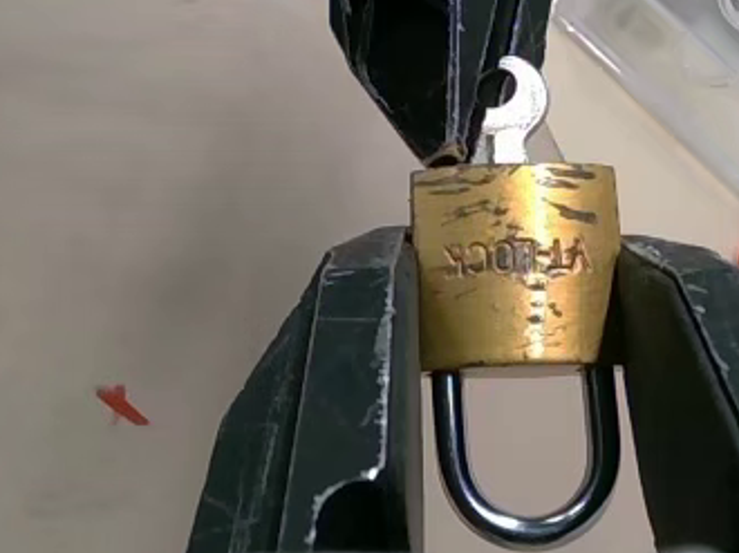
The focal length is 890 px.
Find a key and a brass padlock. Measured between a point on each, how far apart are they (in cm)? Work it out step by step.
Key: at (511, 115), depth: about 11.5 cm
Brass padlock: at (516, 269), depth: about 9.8 cm
Offset in the image plane: about 1.9 cm
Depth offset = 11.5 - 9.8 = 1.7 cm
Straight-line distance = sqrt(offset in the image plane^2 + depth offset^2) = sqrt(1.9^2 + 1.7^2) = 2.5 cm
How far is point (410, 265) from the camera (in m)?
0.098
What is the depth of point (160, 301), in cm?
25.3
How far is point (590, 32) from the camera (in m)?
0.480
